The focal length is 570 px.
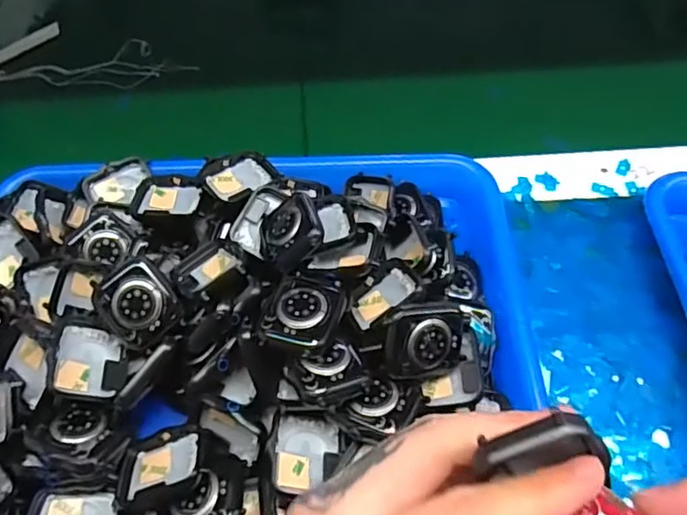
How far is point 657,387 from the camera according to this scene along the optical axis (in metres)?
0.33

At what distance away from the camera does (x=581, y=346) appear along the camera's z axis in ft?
1.13

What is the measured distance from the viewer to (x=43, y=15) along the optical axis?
88.8 cm

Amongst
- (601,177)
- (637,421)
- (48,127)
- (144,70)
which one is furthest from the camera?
(48,127)

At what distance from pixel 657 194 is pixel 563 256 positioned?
0.07 meters

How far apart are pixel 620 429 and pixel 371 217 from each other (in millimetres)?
174

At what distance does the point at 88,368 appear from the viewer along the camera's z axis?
11.75 inches

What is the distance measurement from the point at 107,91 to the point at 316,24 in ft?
1.86

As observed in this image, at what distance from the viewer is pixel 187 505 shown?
281 millimetres

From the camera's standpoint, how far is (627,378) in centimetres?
33.5

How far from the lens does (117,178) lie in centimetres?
37.0

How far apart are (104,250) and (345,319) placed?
0.15 metres

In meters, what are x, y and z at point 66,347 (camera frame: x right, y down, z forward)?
(-0.142, 0.045, 0.296)

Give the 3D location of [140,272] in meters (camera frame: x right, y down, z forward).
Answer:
(-0.107, 0.007, 0.302)

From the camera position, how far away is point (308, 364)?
0.28 meters

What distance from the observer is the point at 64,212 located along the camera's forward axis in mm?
351

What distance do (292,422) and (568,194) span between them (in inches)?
9.67

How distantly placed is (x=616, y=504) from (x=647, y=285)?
0.23m

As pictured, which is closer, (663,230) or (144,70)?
(663,230)

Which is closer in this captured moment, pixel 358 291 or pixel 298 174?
pixel 358 291

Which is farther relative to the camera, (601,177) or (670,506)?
(601,177)

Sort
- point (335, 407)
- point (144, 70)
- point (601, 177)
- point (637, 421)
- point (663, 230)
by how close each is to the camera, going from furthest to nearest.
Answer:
1. point (144, 70)
2. point (601, 177)
3. point (663, 230)
4. point (637, 421)
5. point (335, 407)

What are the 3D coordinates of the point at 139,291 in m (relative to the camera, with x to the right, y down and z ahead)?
(-0.107, 0.016, 0.299)
